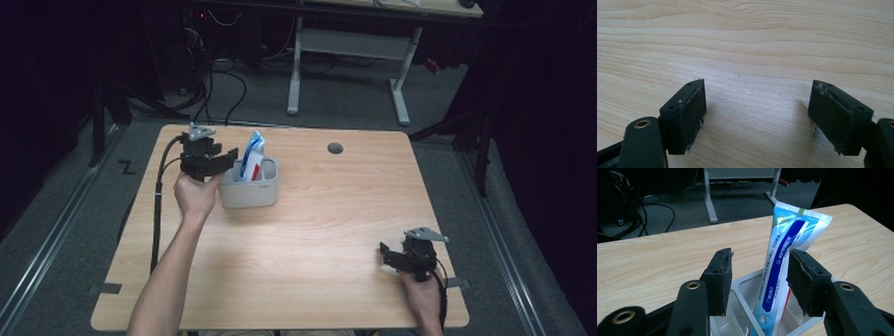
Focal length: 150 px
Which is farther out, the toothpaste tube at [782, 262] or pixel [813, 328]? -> pixel [813, 328]
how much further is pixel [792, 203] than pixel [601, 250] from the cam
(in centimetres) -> 150.9 centimetres
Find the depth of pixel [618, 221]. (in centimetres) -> 120.5 centimetres
